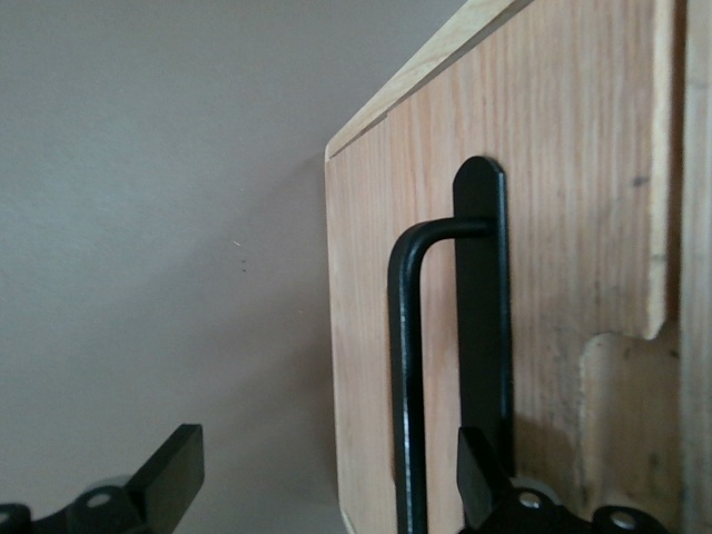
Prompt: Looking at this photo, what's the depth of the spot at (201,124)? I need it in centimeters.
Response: 34.2 cm.

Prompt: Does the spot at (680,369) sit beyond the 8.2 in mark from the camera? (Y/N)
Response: N.

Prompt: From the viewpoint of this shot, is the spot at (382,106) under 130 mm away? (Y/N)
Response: N.

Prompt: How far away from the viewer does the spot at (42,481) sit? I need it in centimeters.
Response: 32.4 cm.

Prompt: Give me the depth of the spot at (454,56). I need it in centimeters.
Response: 15.5 cm.

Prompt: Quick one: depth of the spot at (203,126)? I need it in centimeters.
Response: 34.2 cm.

